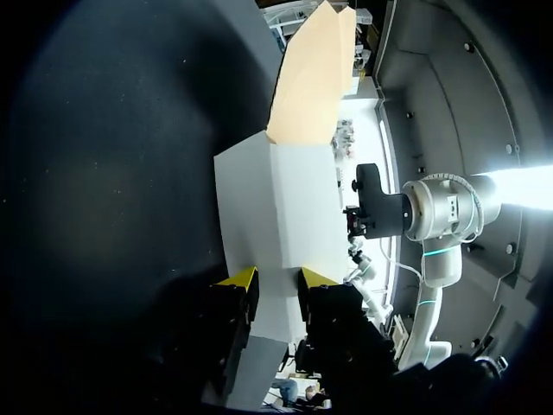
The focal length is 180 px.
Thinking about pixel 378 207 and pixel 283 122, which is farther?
pixel 378 207

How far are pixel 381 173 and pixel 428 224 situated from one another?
5.105 metres

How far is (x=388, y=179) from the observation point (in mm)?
4430

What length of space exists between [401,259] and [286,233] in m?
5.241

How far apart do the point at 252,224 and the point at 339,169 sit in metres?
4.770

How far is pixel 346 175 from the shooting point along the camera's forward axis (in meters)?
4.678

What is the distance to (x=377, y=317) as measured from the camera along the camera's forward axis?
1101 millimetres

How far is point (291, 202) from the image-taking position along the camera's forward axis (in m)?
0.112

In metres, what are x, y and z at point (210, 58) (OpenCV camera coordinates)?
(-0.054, -0.115, 0.104)

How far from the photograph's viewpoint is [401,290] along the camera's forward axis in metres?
3.838

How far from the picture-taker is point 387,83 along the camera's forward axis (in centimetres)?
340.1

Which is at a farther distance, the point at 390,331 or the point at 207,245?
the point at 390,331

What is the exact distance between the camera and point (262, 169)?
104 mm

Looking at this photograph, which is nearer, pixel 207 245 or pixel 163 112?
pixel 163 112

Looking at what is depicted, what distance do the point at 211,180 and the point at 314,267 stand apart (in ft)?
0.310

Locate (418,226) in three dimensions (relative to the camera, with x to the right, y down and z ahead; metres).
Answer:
(0.209, 0.036, 0.211)

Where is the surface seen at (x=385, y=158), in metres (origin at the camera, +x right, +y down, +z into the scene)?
(3.045, -1.246, 4.426)

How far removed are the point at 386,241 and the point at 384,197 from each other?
17.290ft

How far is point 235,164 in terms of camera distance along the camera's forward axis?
0.108 meters

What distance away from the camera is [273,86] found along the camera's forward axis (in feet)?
0.933

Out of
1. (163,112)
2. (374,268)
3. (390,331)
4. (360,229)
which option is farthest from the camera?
(390,331)

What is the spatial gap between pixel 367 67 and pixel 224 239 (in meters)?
5.652

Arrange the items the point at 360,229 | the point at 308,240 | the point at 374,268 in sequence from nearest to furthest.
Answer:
the point at 308,240, the point at 360,229, the point at 374,268
